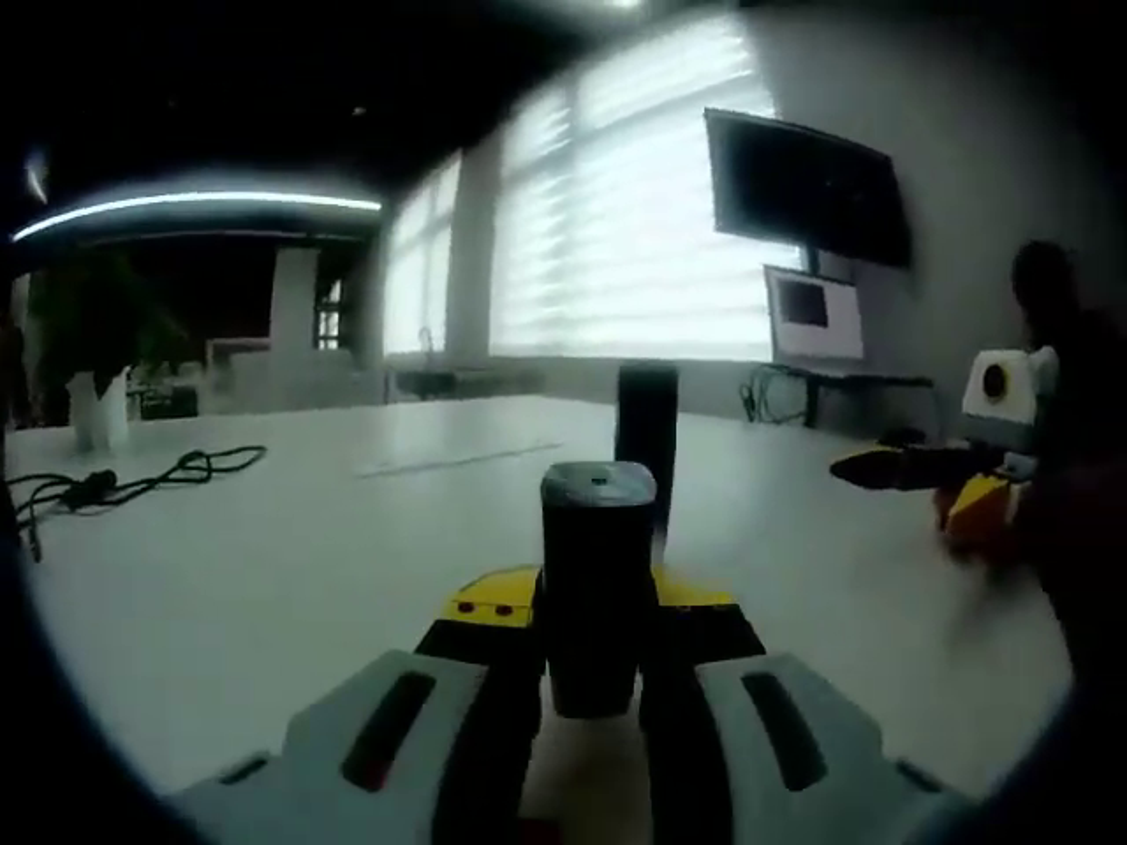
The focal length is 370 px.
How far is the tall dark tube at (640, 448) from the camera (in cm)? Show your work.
Actual span ≈ 2.9 cm
Opposite edges: (615, 447), (675, 450)
Span in pixels = √((675 - 615)² + (450 - 447)²) = 60 px
Depth = focal length × actual span / span in pixels = 370 × 2.9 / 60 = 17.9 cm
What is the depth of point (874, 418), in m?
0.84
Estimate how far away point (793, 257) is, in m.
1.02
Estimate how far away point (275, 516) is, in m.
0.23
